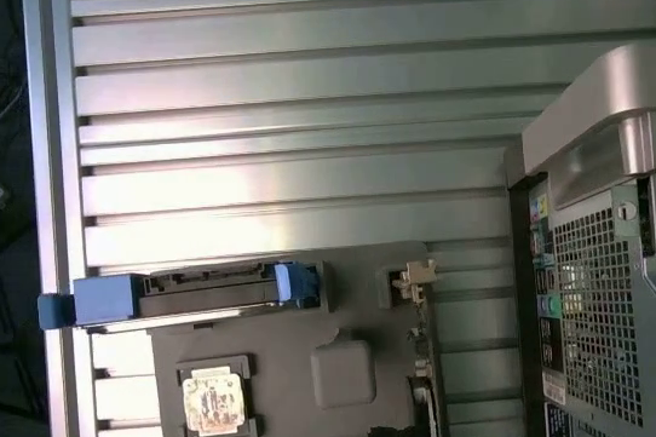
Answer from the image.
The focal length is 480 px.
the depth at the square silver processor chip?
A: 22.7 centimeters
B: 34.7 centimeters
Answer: B
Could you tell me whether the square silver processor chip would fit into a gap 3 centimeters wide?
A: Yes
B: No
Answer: B
